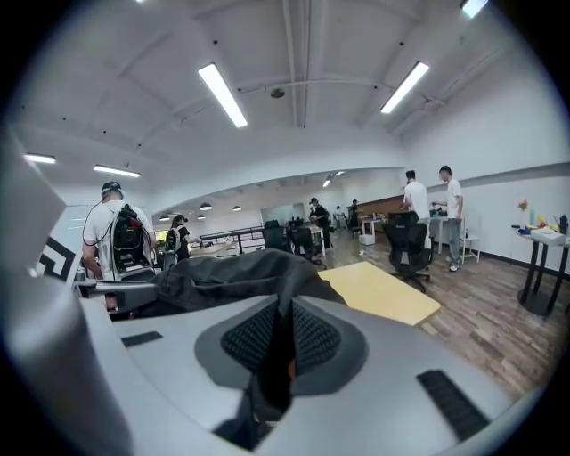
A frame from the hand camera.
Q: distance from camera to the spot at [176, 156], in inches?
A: The camera is 127.3 in from the spot at [176, 156].
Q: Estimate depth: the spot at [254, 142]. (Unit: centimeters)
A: Close to 312.8 cm.
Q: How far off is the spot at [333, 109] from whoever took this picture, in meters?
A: The spot at [333, 109] sits about 2.433 m away.
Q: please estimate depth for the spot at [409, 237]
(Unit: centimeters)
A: That's 117.1 cm.
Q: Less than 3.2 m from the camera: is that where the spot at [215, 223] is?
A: no
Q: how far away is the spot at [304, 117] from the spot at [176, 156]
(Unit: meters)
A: ~3.986 m
